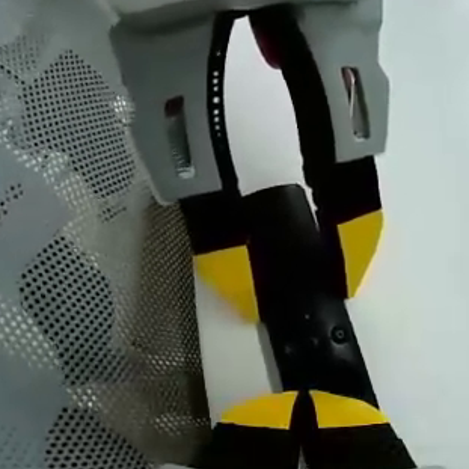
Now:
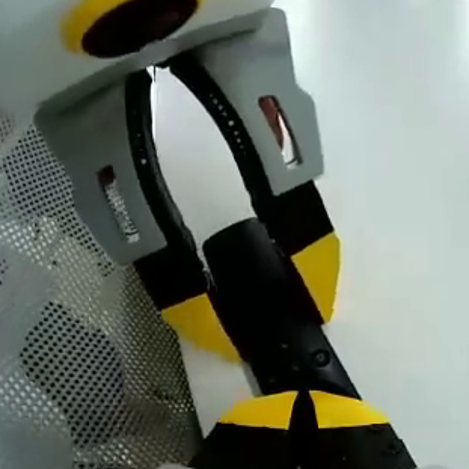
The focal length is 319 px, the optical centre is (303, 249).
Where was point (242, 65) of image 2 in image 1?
[333, 32]
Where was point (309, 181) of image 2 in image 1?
[370, 156]
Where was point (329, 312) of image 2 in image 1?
[355, 289]
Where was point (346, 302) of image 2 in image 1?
[372, 282]
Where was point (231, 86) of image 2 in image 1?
[319, 49]
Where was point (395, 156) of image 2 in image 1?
[432, 153]
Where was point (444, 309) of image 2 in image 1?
[458, 306]
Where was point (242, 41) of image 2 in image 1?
[337, 10]
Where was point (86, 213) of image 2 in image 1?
[143, 140]
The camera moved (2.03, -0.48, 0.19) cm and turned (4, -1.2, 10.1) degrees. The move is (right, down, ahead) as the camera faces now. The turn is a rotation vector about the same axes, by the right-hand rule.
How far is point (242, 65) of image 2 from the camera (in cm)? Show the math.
In image 1: (333, 32)
Lens distortion: too large to triangulate
Estimated depth: about 9.2 cm
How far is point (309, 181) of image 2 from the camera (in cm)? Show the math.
In image 1: (370, 156)
Lens distortion: small
Corrected for the turn = (370, 156) rotated by (-4, 1.2, -10.1) degrees = (360, 169)
Disparity in x = 360 - 309 = 51 px
Pixels from centre = 360 - 303 = 57 px
Depth = (focal length * move right - pixels from centre * move ahead) / disparity = (319 * 2.03 - 57 * 0.19) / 51 = (647.57 - 10.83) / 51 = 636.74 / 51 = 12.5 cm
